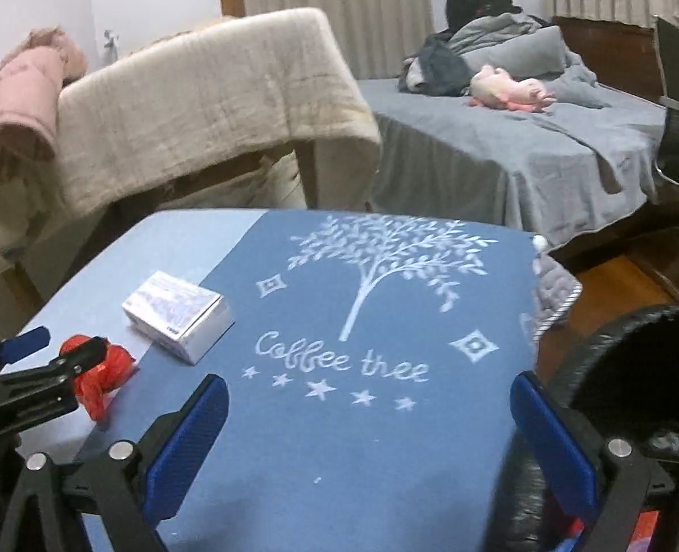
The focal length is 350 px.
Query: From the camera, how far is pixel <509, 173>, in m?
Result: 0.652 m, roughly.
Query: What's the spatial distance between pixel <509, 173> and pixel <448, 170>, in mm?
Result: Approximately 253 mm.
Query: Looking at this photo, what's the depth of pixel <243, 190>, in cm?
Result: 188.9 cm.
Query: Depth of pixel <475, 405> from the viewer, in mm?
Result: It's about 193 mm away.
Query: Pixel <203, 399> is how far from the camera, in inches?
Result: The camera is 3.9 in from pixel <203, 399>.
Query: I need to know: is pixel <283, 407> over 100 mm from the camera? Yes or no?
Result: Yes
